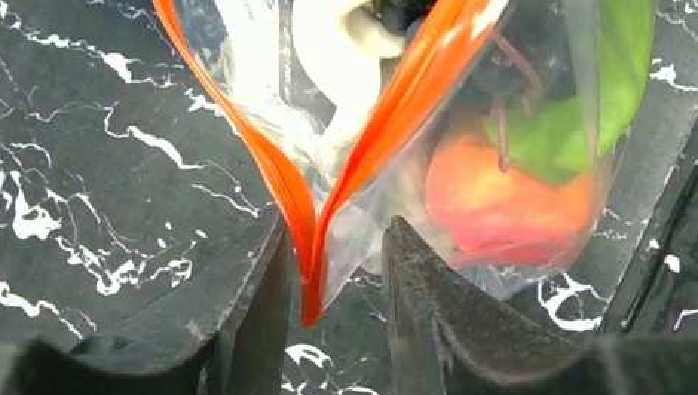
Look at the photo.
Estimate how far from the lens the spot at (131, 324) is. (Unit: cm)
=> Roughly 8.8 cm from the viewpoint.
Find the depth of the spot at (278, 266). (Unit: cm)
=> 12.0 cm.
the spot at (505, 285) vs the spot at (309, 85), which is further away
=> The spot at (505, 285) is the farther one.
Depth estimate for the spot at (135, 248), please. (Unit: cm)
=> Maybe 42.1 cm.
How far does the spot at (309, 85) sit from the spot at (131, 324)? (Unit: cm)
=> 11.0 cm or so.
Estimate the distance from the camera to the spot at (673, 158). (Unit: cm)
=> The depth is 33.8 cm.
